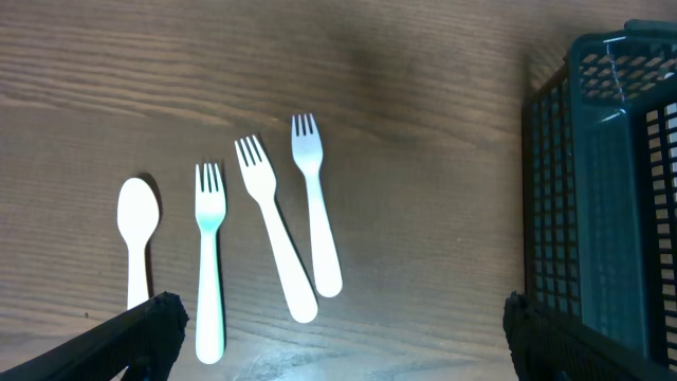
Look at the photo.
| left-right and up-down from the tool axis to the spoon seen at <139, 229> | left: 6.6 in, down: 3.2 in |
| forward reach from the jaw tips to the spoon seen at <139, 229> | 6.7 in |
